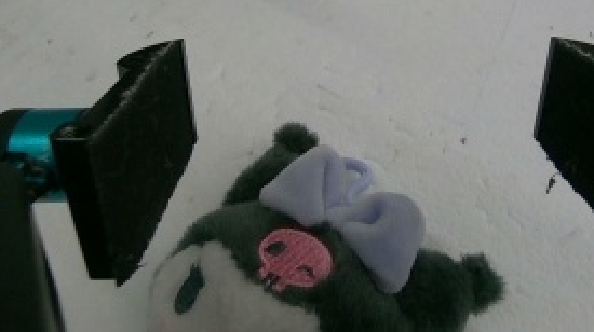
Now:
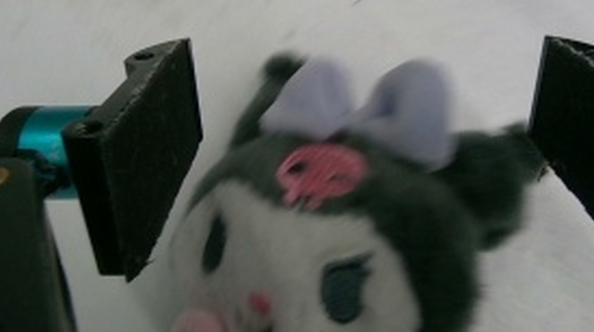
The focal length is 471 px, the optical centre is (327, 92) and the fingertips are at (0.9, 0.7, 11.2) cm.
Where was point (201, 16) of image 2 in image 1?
[11, 80]
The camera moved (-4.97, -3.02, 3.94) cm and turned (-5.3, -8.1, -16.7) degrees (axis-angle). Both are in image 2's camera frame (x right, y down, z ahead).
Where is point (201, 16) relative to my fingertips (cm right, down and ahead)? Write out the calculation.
Match in image 1: (11, 80)
Lens distortion: small
Corrected for the turn = (11, 80) rotated by (5.3, 8.1, 16.7) degrees = (117, -36)
Shift in x = 117 - 201 = -84 px
Pixels from centre = 117 - 327 = -210 px
Depth = (focal length · move right - pixels from centre · move ahead) / shift = (471 · (-4.97) - (-210) · 3.94) / (-84) = (-2340.87 - (-827.4)) / (-84) = -1513.47 / (-84) = 18.0 cm
Right of the camera = (x - centre x) · depth / focal length = (201 - 327) · 18.0 / 471 = -4.8 cm
Down from the camera = (y - centre y) · depth / focal length = (16 - 92) · 18.0 / 471 = -2.9 cm
Offset = (right, down, depth) - fingertips = (-4.8, -2.9, 18.0) - (0.9, 0.7, 11.2) = (-5.7, -3.6, 6.8) cm
Between the fingers? no
